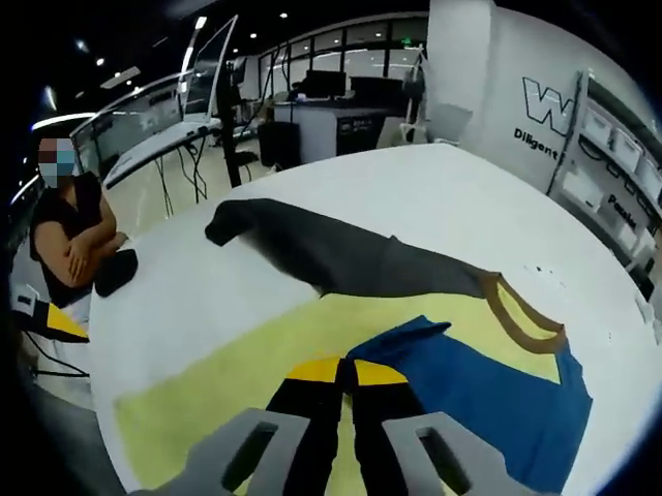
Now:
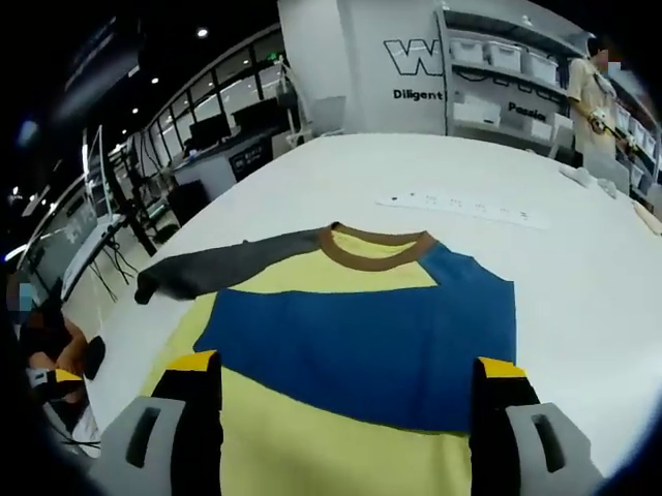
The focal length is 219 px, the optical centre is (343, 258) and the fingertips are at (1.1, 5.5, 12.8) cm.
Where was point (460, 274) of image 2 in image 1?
[572, 381]
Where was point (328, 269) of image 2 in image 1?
[481, 317]
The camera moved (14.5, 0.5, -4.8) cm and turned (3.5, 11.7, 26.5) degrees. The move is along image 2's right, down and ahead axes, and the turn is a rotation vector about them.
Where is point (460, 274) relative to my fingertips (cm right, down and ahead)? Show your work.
Same point in image 1: (572, 381)
Lens distortion: too large to triangulate
Depth by eye ≈ 20.2 cm
Right of the camera ≈ 12.1 cm
Down from the camera ≈ 1.6 cm
Offset = (right, down, depth) - fingertips = (12.1, 1.6, 20.2) - (1.1, 5.5, 12.8) = (11.0, -3.9, 7.4) cm
Between the fingers? no
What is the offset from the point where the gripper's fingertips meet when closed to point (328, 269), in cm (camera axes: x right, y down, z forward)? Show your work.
Same point in image 1: (481, 317)
Lens distortion: too large to triangulate
Depth by eye ≈ 24.2 cm
Right of the camera = (x - centre x) * depth / focal length = (328 - 343) * 24.2 / 219 = -1.7 cm
Down from the camera = (y - centre y) * depth / focal length = (269 - 258) * 24.2 / 219 = 1.2 cm
Offset = (right, down, depth) - fingertips = (-1.7, 1.2, 24.2) - (1.1, 5.5, 12.8) = (-2.8, -4.3, 11.4) cm
Between the fingers? no
